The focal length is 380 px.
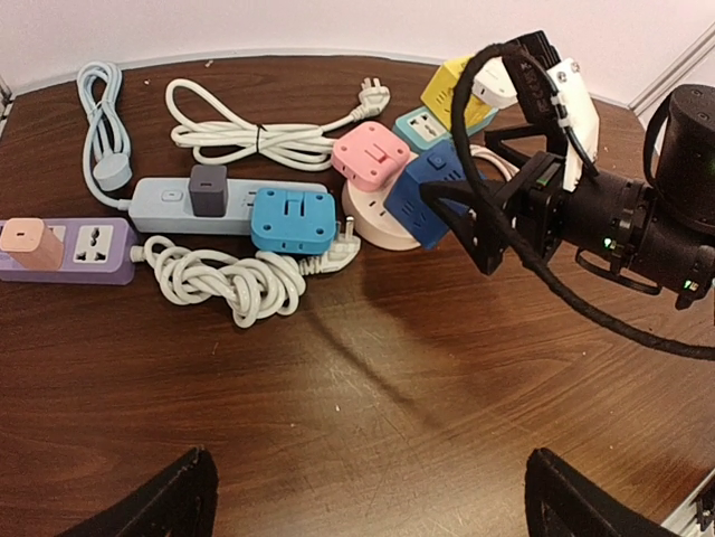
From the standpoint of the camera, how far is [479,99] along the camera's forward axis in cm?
33.0

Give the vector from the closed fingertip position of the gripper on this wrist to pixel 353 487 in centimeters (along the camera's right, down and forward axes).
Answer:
(-1.2, 11.5, 18.1)

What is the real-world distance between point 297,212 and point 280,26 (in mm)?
293

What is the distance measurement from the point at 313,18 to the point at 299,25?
0.019 m

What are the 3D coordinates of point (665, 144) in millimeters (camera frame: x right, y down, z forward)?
(155, -70, 144)

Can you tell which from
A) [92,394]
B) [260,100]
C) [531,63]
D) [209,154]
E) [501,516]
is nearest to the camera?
[531,63]

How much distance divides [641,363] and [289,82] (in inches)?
22.32

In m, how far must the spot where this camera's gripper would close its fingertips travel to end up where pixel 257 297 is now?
0.193

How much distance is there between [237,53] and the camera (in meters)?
0.399

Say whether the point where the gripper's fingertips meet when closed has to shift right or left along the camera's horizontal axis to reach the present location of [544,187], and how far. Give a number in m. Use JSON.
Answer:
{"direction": "right", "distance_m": 0.103}

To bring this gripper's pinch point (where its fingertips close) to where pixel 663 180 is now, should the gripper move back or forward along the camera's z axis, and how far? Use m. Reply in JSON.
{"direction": "forward", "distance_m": 0.062}

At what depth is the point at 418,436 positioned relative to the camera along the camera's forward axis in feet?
0.988

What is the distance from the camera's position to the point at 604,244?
0.667 feet

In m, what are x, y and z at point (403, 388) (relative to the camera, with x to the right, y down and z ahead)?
(0.032, 0.093, 0.313)

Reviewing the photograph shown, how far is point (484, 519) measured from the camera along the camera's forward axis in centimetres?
28.7

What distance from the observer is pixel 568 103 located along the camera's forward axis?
0.584ft

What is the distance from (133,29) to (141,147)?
6.79 inches

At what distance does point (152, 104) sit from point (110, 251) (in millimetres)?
196

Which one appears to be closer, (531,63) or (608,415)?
(531,63)

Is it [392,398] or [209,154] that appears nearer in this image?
[392,398]

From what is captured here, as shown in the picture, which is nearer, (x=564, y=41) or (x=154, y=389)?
(x=154, y=389)

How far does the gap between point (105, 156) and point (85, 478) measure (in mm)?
288

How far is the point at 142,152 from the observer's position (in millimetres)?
323

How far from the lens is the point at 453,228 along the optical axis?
26.1cm

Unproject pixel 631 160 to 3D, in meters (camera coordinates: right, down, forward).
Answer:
(0.480, -0.216, 0.543)

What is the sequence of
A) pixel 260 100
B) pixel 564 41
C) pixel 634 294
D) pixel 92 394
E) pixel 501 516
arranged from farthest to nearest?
pixel 564 41 → pixel 634 294 → pixel 260 100 → pixel 501 516 → pixel 92 394

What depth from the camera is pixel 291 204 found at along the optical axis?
288mm
